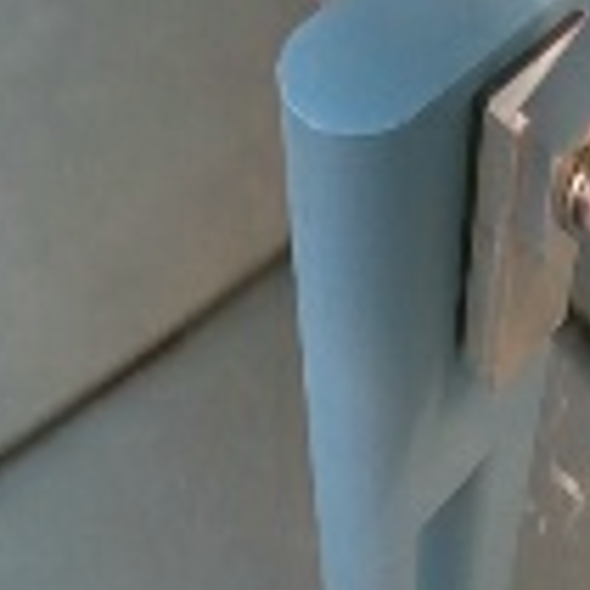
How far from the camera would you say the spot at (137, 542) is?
Approximately 11.9 in.
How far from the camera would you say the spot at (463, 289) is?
Approximately 5.7 in.
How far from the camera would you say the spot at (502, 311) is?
Approximately 5.4 in.
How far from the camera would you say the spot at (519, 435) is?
Approximately 7.2 in.
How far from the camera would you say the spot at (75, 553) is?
Approximately 11.9 in.
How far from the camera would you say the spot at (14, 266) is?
Approximately 12.8 in.
